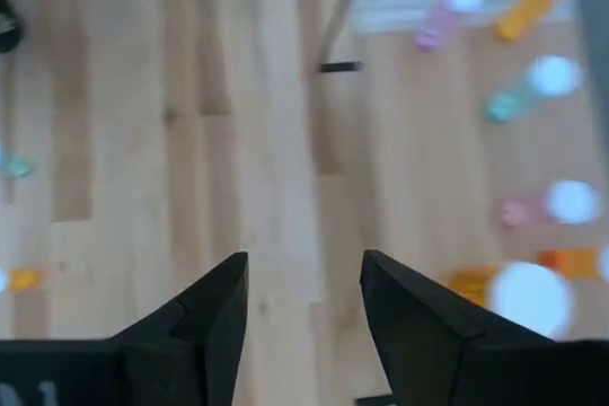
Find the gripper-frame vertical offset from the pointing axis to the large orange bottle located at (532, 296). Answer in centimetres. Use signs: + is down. 6.9
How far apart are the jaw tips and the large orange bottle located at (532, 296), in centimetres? 18.1
